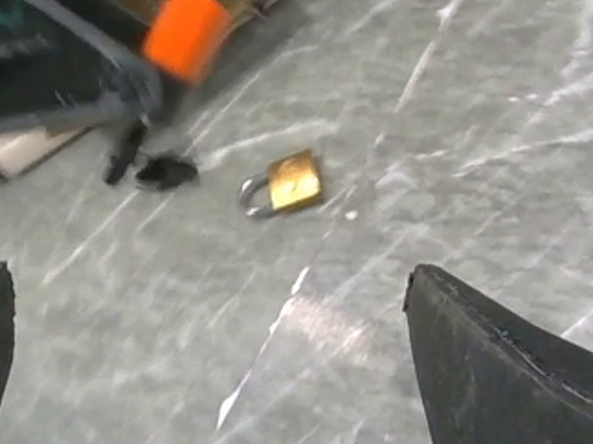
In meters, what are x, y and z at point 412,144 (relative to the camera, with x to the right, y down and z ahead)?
(0.072, -0.050, 0.463)

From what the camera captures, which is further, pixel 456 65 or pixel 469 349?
pixel 456 65

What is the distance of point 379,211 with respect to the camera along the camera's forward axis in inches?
17.78

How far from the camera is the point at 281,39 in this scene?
0.551 meters

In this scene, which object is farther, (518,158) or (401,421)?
(518,158)

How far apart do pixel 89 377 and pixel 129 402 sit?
0.136 ft

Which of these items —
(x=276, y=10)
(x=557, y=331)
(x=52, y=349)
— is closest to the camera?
(x=557, y=331)

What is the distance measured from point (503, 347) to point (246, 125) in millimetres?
440

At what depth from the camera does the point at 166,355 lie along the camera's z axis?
467 millimetres

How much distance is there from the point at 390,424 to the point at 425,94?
0.211 meters

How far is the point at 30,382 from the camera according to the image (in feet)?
1.649

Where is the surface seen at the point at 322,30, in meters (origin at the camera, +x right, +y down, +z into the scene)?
(0.019, -0.144, 0.540)

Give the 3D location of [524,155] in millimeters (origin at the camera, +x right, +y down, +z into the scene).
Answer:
(131, -39, 430)

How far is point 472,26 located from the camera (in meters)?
0.485

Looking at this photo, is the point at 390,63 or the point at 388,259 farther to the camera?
the point at 390,63

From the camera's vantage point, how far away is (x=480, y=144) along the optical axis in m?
0.444

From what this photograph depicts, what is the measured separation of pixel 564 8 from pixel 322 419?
294 millimetres

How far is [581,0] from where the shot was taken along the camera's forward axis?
1.512 feet

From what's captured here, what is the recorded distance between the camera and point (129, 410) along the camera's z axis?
1.509ft

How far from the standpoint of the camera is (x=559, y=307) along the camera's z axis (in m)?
0.384

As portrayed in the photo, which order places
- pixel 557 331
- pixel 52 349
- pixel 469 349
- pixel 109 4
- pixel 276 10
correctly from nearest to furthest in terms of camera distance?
1. pixel 469 349
2. pixel 109 4
3. pixel 557 331
4. pixel 52 349
5. pixel 276 10

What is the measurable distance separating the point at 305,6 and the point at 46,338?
1.043ft

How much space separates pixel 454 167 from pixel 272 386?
17.0cm
